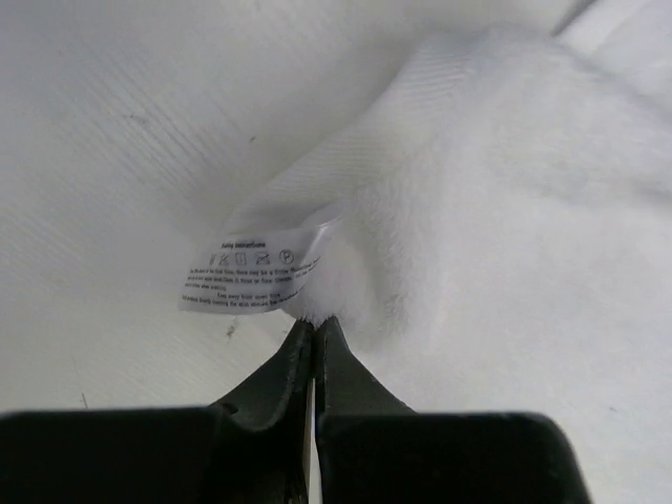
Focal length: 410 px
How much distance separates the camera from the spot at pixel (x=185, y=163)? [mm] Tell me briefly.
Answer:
About 171 millimeters.
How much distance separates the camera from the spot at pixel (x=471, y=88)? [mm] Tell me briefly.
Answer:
About 166 millimeters.
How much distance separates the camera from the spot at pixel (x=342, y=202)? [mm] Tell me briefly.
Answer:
About 177 millimeters.
